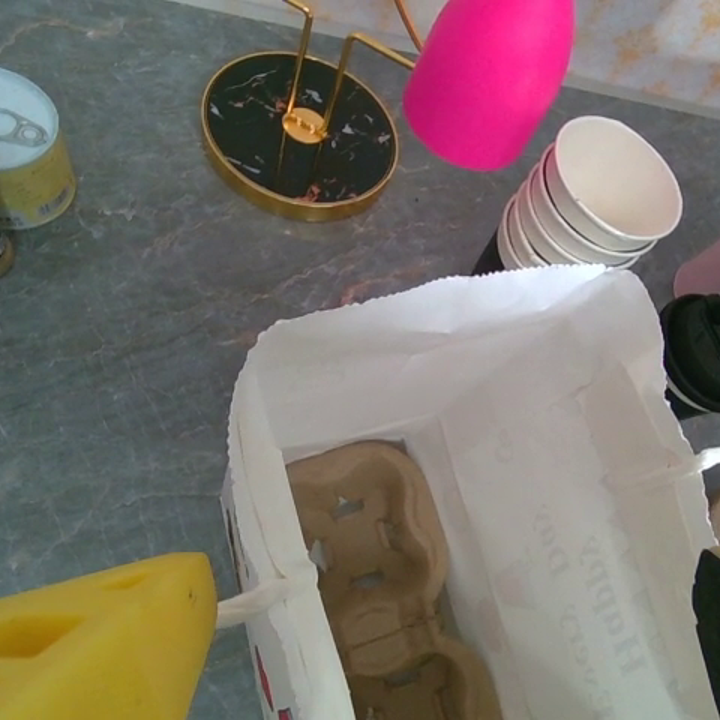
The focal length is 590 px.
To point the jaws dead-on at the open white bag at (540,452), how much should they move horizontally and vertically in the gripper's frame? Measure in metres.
To line the gripper up with the open white bag at (540,452) in its own frame, it should move 0.038 metres to the right and 0.071 metres down.

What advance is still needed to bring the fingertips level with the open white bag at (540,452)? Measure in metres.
That'd be 0.139 metres.

